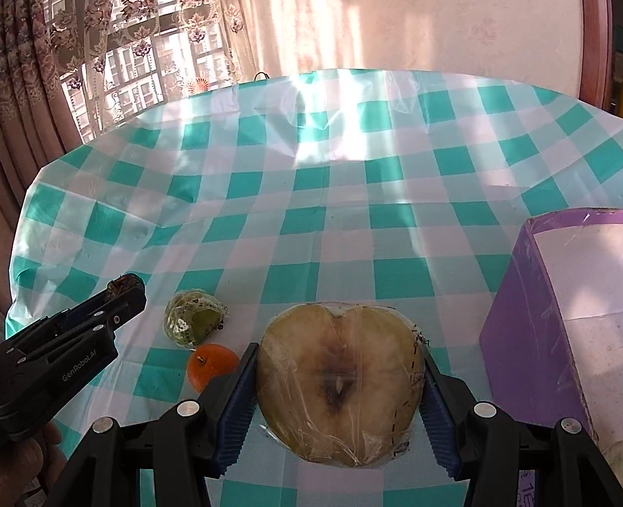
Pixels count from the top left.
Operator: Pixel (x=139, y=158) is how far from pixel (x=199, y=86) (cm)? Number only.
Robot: 49.8
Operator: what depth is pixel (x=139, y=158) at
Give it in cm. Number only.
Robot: 48.3
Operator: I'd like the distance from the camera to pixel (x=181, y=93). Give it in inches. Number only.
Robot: 48.4
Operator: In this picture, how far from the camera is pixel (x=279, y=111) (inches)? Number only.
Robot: 19.7
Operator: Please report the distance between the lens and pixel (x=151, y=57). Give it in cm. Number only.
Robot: 97.8
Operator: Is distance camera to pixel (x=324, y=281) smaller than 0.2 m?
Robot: No
